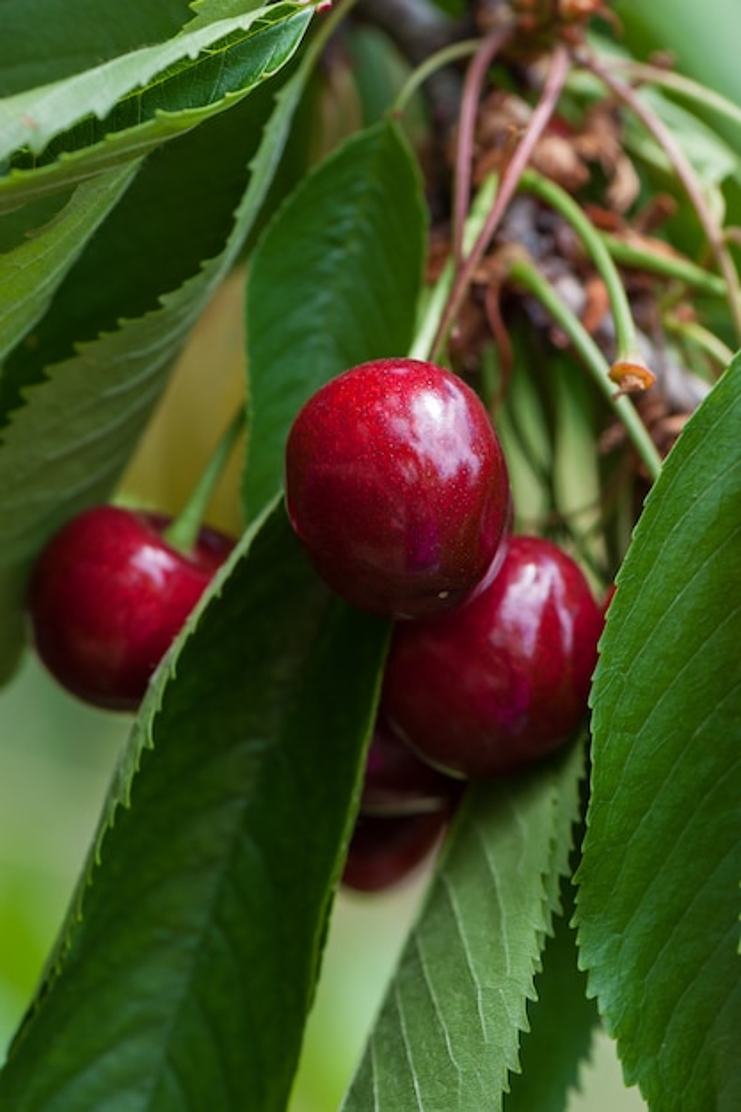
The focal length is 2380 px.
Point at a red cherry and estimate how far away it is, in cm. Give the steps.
Location: (398, 487)
Edge pixels: (370, 363), (427, 613)
Span in pixels = √((427 − 370)² + (613 − 363)²) = 256 px
Actual span ≈ 2.3 cm
Depth = focal length × actual span / span in pixels = 2380 × 2.3 / 256 = 21.4 cm
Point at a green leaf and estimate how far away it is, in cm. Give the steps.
Location: (329, 288)
Edge pixels: (247, 512), (397, 128)
Span in pixels = √((397 − 247)² + (512 − 128)²) = 412 px
Actual span ≈ 4.5 cm
Depth = focal length × actual span / span in pixels = 2380 × 4.5 / 412 = 26.0 cm
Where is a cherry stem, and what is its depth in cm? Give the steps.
Location: (507, 189)
Edge pixels: (432, 349), (567, 54)
Span in pixels = √((567 − 432)² + (349 − 54)²) = 324 px
Actual span ≈ 3.5 cm
Depth = focal length × actual span / span in pixels = 2380 × 3.5 / 324 = 25.7 cm
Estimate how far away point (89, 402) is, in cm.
24.9
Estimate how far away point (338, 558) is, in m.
0.214
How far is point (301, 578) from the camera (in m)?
0.240
